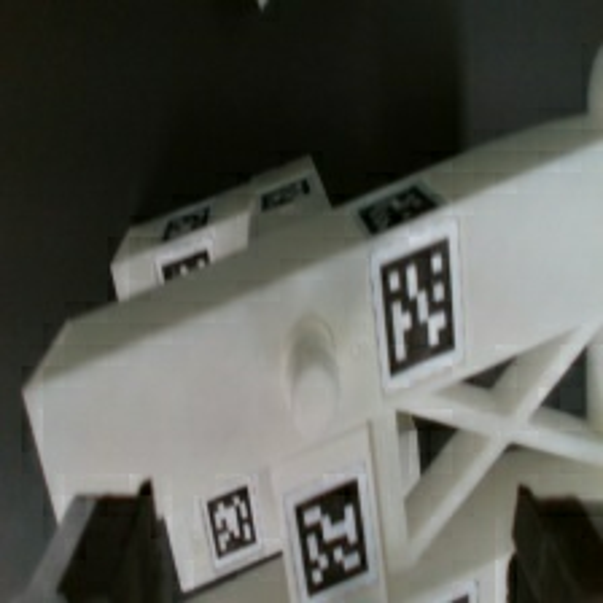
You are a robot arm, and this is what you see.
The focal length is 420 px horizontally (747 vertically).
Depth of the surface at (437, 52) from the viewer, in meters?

Roughly 0.211 meters.

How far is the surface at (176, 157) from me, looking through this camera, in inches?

Roughly 8.2 inches.

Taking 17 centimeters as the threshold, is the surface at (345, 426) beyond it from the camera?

No.

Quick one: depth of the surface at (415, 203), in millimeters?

Roughly 133 millimeters.

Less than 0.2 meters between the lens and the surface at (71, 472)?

Yes.

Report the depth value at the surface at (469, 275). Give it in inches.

Roughly 5.0 inches.

